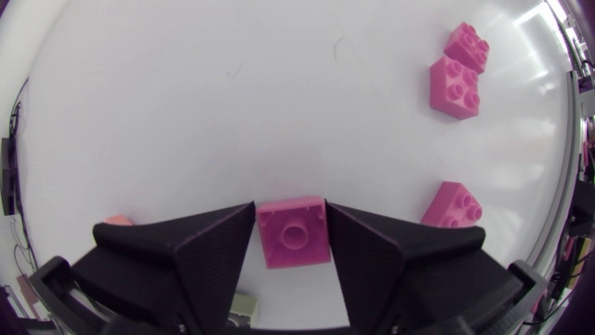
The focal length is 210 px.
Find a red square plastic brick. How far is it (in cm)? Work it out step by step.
Pixel: (293, 244)
Endpoints: (260, 237), (327, 228)
Size in pixels = √((327 − 260)² + (237 − 228)²) = 68 px
Real size ≈ 3.2 cm
Depth = focal length × real size ÷ size in pixels = 210 × 3.2 ÷ 68 = 9.9 cm
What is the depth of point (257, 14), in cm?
12.1
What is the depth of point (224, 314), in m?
0.065
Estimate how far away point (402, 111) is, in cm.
11.3
